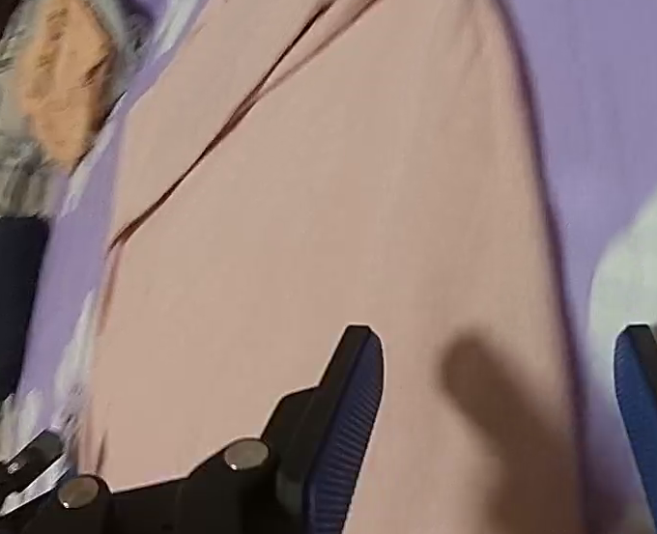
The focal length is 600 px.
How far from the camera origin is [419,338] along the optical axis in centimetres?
15.5

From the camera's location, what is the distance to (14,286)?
0.871 meters

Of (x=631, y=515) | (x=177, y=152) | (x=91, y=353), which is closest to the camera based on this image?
(x=631, y=515)

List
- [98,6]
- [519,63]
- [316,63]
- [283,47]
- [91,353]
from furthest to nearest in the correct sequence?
[98,6]
[91,353]
[283,47]
[316,63]
[519,63]

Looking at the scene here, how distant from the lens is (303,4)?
28.6cm

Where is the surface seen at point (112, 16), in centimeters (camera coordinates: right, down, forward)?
(-29.6, -29.9, 68.3)

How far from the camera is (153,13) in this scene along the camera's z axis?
2.316 ft

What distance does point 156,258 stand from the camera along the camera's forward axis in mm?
363

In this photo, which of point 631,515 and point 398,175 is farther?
point 398,175

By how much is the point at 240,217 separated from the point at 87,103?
57.8cm

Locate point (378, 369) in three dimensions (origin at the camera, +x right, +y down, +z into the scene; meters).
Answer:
(0.010, 0.022, 0.126)

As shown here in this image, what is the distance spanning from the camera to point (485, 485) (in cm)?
12.6

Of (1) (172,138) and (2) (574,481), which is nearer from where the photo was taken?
(2) (574,481)

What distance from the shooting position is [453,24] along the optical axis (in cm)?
17.4

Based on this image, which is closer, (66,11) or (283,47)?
(283,47)

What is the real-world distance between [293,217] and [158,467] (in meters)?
0.155

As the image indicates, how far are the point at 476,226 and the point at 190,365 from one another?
177mm

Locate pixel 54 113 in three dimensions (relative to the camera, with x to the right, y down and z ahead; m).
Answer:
(-0.417, -0.203, 0.793)

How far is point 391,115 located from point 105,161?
1.831 feet

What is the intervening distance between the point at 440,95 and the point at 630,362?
106 millimetres

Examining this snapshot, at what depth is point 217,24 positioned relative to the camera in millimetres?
413

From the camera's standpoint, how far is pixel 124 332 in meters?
0.383

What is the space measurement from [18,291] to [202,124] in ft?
2.241
